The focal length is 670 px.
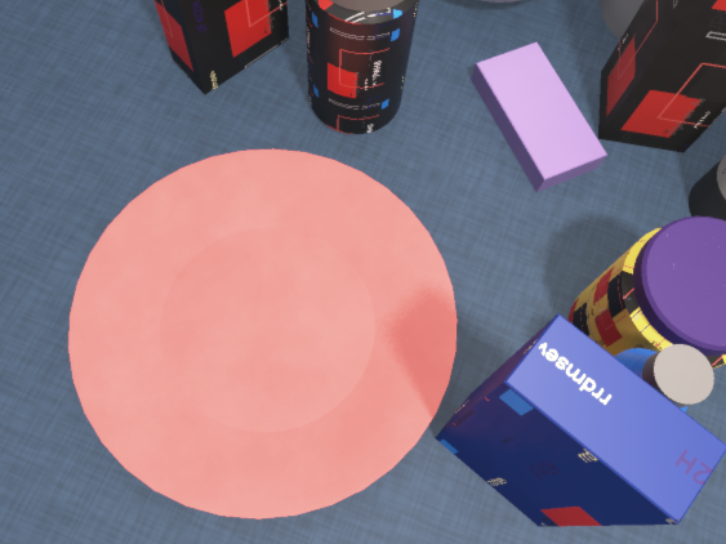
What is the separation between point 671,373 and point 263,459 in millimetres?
245

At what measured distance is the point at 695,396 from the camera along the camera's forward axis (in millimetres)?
323

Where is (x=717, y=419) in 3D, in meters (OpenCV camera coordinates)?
(0.245, 0.102, 0.460)

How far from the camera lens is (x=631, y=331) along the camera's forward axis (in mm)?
385

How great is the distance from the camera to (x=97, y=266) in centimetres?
45.4

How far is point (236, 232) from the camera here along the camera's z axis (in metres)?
0.485

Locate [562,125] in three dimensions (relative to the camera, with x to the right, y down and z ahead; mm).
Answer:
(151, -110, 514)

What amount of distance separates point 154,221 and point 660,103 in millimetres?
369

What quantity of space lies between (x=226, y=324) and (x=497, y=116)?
262mm

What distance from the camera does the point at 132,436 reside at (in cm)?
41.7

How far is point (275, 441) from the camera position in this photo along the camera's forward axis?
43.1 cm

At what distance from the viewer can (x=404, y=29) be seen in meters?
0.429

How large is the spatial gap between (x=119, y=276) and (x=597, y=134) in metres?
0.377

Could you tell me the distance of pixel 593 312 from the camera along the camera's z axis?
425 mm
